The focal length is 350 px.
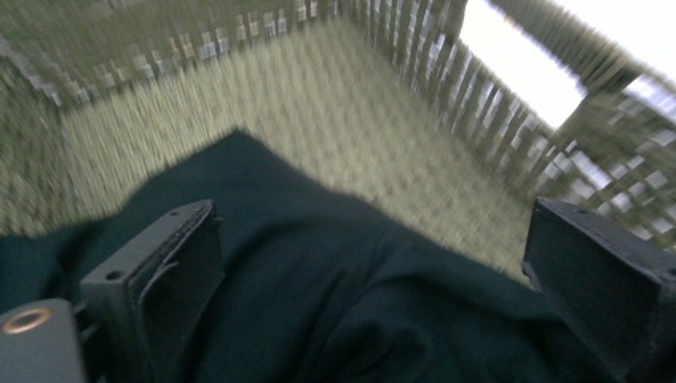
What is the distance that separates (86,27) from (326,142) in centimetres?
18.2

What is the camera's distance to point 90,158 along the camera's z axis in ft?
0.804

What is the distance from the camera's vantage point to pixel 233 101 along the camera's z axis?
0.267 m

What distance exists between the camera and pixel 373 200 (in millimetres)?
224

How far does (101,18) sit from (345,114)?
18.0cm

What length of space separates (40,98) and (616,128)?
351mm

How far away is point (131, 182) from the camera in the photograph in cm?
23.3

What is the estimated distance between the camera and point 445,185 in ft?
0.748

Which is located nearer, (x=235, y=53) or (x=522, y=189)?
(x=522, y=189)

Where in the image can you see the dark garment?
(335, 294)

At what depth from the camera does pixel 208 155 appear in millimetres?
231

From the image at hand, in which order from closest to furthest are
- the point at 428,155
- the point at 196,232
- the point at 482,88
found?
the point at 196,232, the point at 482,88, the point at 428,155

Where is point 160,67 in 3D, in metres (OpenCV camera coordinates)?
(-0.142, -0.099, 0.277)

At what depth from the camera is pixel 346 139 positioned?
0.248m

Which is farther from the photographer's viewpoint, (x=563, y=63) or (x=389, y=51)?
(x=389, y=51)

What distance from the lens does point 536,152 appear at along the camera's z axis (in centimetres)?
18.3

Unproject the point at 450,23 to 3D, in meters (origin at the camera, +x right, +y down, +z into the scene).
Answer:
(0.067, -0.098, 0.201)

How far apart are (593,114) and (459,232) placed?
95mm
